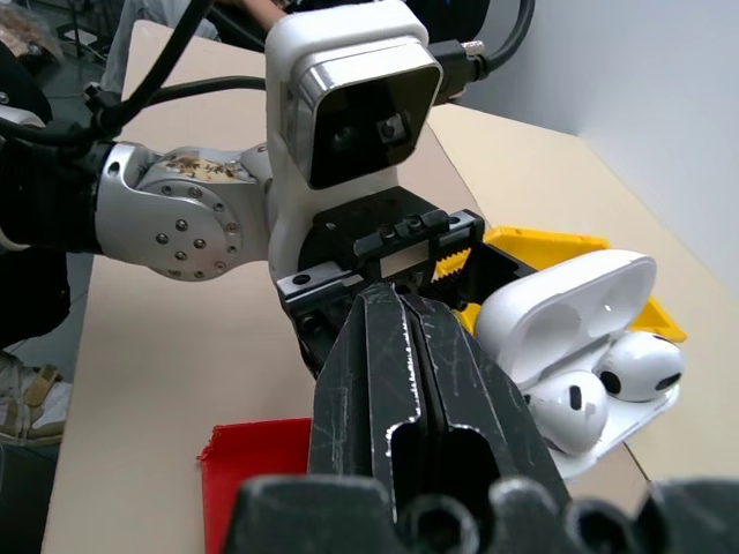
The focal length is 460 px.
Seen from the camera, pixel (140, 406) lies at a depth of 0.25m.
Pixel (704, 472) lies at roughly 0.37m from the camera.
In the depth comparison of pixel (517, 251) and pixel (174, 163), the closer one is pixel (174, 163).
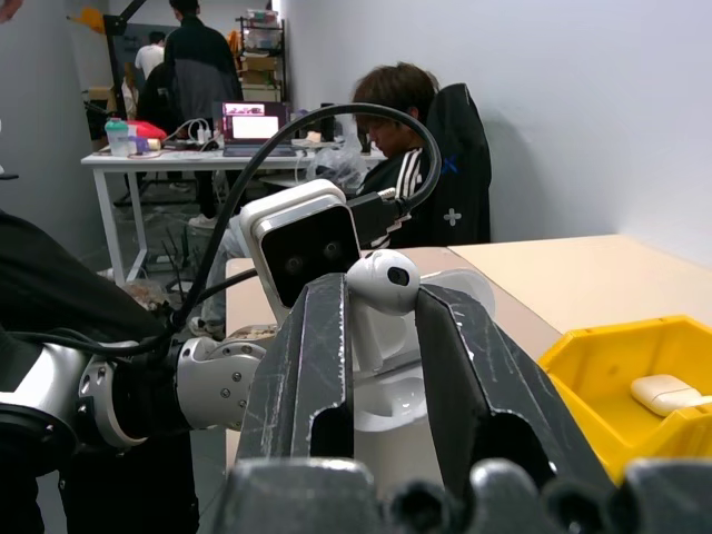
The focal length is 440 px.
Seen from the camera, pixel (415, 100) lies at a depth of 1.14m.
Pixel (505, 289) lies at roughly 0.64m from the camera.
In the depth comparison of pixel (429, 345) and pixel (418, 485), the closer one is pixel (418, 485).
